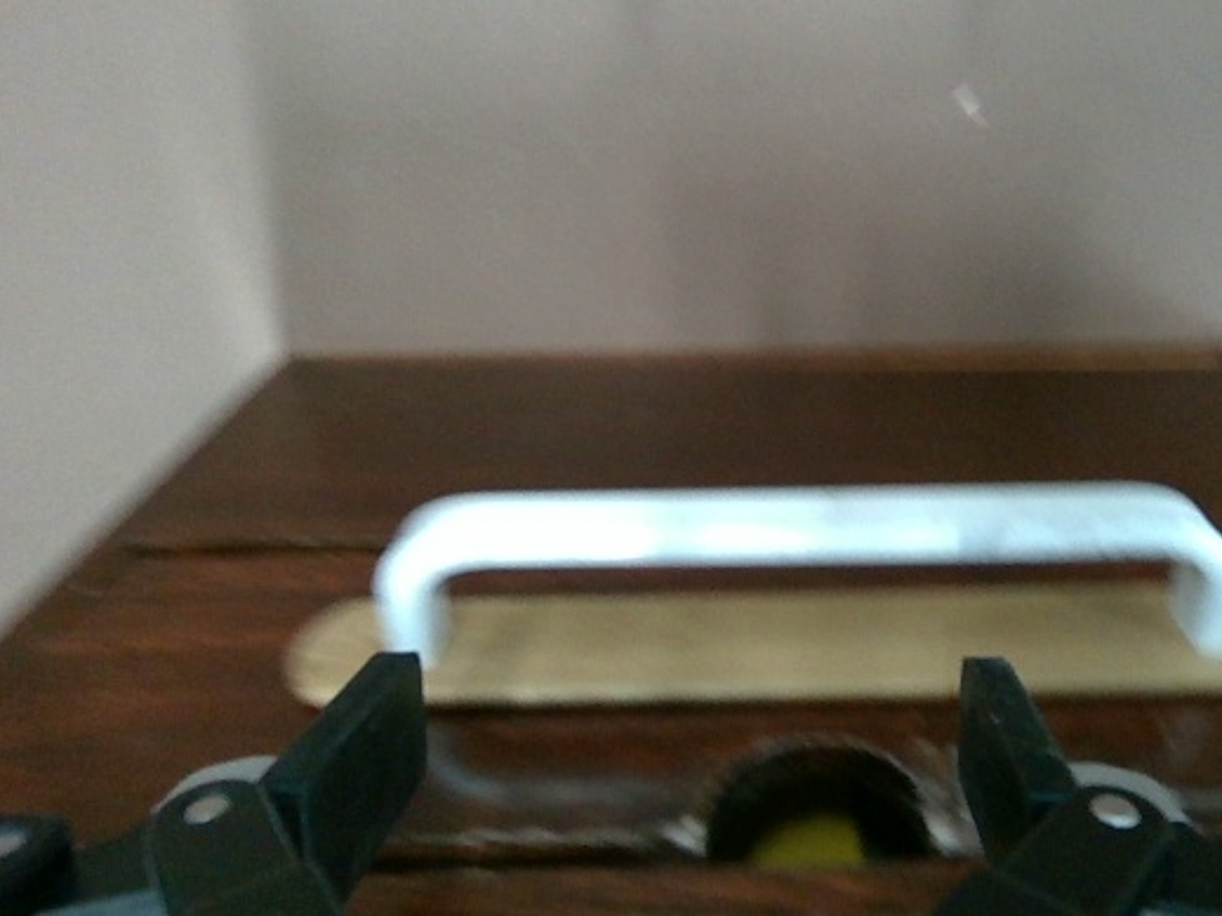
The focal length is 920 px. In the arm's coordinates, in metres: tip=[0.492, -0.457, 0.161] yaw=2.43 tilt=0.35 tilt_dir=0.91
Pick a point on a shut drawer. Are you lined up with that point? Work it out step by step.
Shut drawer: at (693, 472)
Spot straight below the gripper: (694, 645)
Error right in the picture: about -0.003 m
Error up in the picture: about -0.008 m, ignoring height (the point only appears above the landing spot because of the viewpoint)
Picture right, in the arm's axes = (cos(yaw), sin(yaw)) = (cos(2.43), sin(2.43)) = (-0.757, 0.653)
Picture up, in the arm's axes = (-sin(yaw), cos(yaw)) = (-0.653, -0.757)
Move = error right * picture right + error up * picture up = -0.003 * (-0.757, 0.653) + (-0.008) * (-0.653, -0.757) = (0.007, 0.004) m
Target = tip + move = (0.492, -0.457) + (0.007, 0.004) = (0.499, -0.453) m
Distance to move = sqrt(0.007^2 + 0.004^2) = 0.008 m
Lined up (within 0.02 m)? 0.008 < 0.02, so yes
